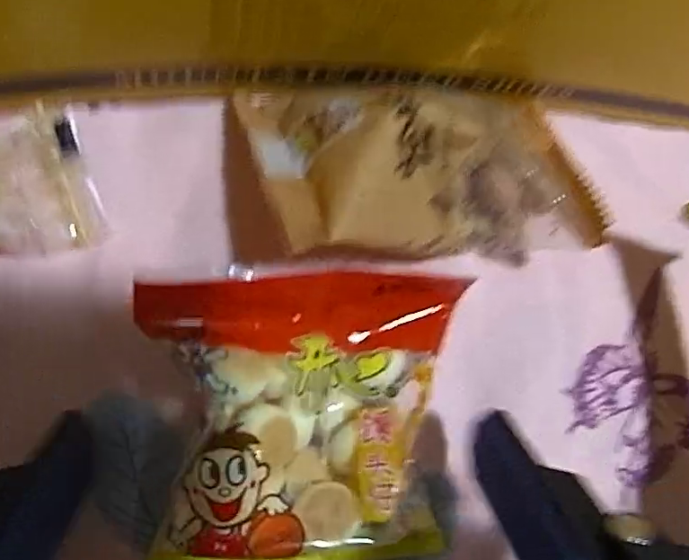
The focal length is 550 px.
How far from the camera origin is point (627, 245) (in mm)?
170

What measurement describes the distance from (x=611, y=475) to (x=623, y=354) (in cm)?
3.7

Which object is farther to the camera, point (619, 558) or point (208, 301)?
point (208, 301)

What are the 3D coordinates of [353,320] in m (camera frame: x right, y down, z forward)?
(0.002, 0.008, 0.115)

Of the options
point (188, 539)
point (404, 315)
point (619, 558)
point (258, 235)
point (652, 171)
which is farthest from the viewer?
point (652, 171)

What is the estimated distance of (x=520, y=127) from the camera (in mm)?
132

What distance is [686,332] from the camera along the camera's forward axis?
0.167 meters

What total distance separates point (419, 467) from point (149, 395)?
6.8 centimetres

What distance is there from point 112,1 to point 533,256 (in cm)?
13.3

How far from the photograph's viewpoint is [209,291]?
0.100 metres

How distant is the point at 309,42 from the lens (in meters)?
0.132

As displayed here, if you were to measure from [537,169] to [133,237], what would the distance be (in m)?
0.105

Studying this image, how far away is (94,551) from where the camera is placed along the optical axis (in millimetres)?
108

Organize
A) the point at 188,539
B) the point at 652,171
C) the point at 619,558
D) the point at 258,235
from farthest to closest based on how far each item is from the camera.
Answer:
1. the point at 652,171
2. the point at 258,235
3. the point at 188,539
4. the point at 619,558

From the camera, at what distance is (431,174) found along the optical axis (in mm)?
125

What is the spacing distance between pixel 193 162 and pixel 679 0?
0.147 meters

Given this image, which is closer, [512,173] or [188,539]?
[188,539]

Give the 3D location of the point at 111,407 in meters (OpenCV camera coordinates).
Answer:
(-0.054, 0.031, 0.120)

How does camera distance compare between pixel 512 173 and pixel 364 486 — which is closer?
pixel 364 486

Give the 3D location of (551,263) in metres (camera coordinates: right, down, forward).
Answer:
(0.063, -0.005, 0.160)

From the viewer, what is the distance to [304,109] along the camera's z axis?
13.9cm

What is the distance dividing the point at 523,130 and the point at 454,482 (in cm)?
9.0

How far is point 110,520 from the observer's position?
0.365 ft
